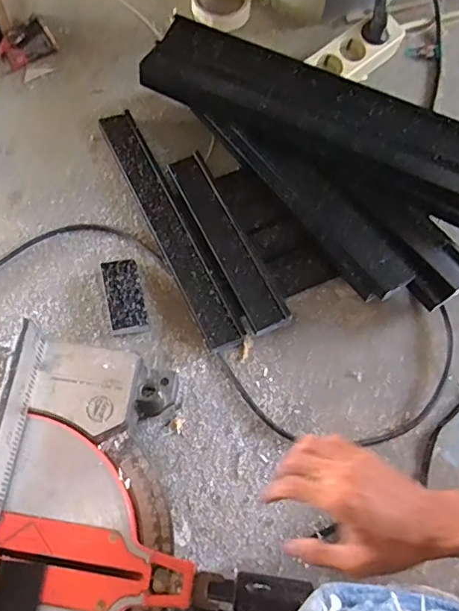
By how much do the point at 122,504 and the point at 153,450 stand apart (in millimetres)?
97

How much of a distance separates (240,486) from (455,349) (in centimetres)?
30.3

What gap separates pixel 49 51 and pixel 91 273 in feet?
1.243

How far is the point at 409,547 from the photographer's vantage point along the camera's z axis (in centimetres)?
40.6

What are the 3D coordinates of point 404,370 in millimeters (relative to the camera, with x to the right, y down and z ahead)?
(203, 79, 632)

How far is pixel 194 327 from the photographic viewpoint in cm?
64.5

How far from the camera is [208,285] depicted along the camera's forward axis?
0.650 metres

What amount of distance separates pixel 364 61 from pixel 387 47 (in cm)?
3.5

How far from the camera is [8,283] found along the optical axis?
65.8cm

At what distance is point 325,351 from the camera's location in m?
0.642

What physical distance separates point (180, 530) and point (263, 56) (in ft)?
1.921

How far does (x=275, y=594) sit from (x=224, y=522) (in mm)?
96

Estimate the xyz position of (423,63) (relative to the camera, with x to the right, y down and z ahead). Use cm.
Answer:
(27.6, -34.3, 84.3)

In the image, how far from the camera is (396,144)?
2.200 feet

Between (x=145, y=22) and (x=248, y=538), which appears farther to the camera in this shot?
(x=145, y=22)

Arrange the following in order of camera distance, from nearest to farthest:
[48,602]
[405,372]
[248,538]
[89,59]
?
[48,602] < [248,538] < [405,372] < [89,59]

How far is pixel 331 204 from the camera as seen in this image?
0.672 m

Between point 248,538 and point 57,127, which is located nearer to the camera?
point 248,538

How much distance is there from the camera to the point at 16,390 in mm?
486

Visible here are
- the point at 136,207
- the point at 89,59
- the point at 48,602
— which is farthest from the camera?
the point at 89,59

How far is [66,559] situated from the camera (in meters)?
0.452

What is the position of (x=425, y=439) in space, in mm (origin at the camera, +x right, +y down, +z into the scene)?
(217, 151, 598)

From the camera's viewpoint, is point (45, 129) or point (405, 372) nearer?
point (405, 372)
